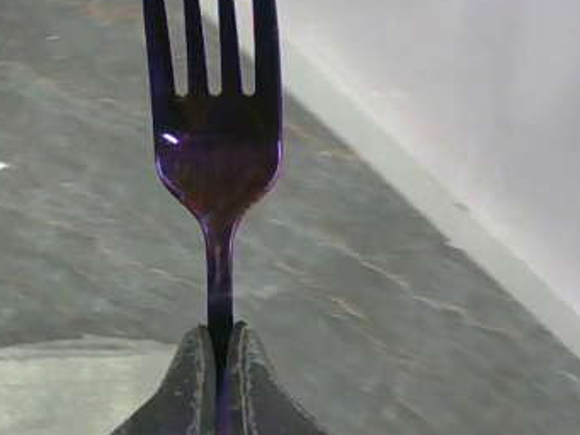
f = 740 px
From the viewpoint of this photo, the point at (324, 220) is 0.349 m away.
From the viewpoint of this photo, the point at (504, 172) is 0.352 m away.
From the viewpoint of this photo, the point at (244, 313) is 0.323 m away.
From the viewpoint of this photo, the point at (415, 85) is 0.347 m away.
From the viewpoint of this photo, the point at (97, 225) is 0.314 m away.
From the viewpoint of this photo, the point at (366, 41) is 0.347 m away.
